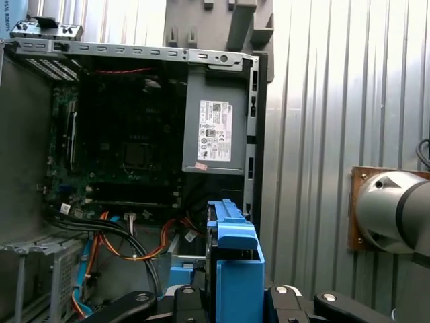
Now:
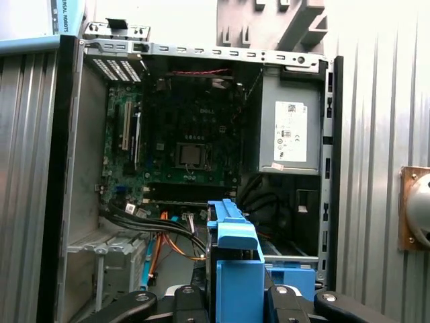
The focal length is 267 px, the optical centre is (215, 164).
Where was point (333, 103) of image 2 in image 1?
[257, 102]
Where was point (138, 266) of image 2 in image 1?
[69, 267]
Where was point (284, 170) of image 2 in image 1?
[208, 170]
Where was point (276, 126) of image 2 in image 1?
[200, 126]
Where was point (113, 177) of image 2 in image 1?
[58, 177]
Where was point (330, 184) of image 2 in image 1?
[252, 183]
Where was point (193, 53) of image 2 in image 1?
[114, 52]
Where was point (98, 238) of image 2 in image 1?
[32, 238]
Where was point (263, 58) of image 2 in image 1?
[184, 57]
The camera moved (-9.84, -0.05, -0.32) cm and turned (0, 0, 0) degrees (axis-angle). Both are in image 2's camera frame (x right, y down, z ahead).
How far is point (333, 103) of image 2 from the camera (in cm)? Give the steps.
Match in image 1: (257, 102)
Lens distortion: small
Corrected for the turn = (257, 102) rotated by (0, 0, 0) degrees = (257, 102)
Disparity in x = 257 - 333 = -76 px
Pixels from centre = 257 - 215 = 42 px
Depth = (focal length × move right - pixels from centre × move ahead) / disparity = (267 × (-9.84) - 42 × (-0.32)) / (-76) = (-2627.28 - (-13.44)) / (-76) = -2613.84 / (-76) = 34.4 cm
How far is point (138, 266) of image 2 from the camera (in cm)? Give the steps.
Match in image 1: (69, 267)
Lens distortion: small
Corrected for the turn = (69, 267) rotated by (0, 0, 0) degrees = (69, 267)
Disparity in x = 69 - 138 = -69 px
Pixels from centre = 69 - 215 = -146 px
Depth = (focal length × move right - pixels from centre × move ahead) / disparity = (267 × (-9.84) - (-146) × (-0.32)) / (-69) = (-2627.28 - 46.72) / (-69) = -2674 / (-69) = 38.8 cm
